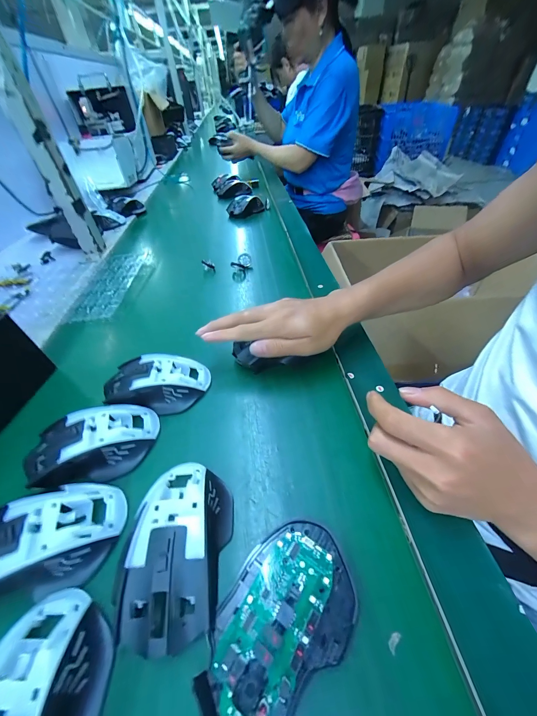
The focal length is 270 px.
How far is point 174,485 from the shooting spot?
0.753 feet

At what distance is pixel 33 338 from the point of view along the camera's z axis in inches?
16.15

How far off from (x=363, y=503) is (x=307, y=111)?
1152 millimetres

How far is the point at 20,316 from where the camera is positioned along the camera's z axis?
1.469ft

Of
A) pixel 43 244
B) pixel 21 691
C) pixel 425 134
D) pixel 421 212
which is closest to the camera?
pixel 21 691

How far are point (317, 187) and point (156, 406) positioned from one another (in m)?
1.086

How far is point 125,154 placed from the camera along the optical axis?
37.73 inches

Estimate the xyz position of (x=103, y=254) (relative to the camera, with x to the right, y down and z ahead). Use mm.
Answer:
(-364, -229, 597)

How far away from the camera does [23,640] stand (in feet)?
0.549

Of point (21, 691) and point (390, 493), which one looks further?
point (390, 493)

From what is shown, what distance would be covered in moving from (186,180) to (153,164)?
27.0cm

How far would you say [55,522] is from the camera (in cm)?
20.2

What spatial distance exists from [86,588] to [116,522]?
0.041 metres

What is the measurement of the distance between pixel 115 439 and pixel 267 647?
191 millimetres

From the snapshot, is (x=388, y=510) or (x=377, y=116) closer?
(x=388, y=510)

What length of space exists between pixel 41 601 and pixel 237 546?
13.5 cm

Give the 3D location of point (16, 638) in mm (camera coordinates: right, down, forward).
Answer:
(-157, 174, 169)

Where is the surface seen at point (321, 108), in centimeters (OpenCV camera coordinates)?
(16.9, -79.6, 86.5)

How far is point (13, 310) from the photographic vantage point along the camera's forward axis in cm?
46.0

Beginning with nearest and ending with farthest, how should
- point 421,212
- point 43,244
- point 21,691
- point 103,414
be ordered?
point 21,691 < point 103,414 < point 43,244 < point 421,212

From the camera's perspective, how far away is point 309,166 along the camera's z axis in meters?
0.997

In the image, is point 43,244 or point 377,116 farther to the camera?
point 377,116

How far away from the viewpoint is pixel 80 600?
0.608 feet
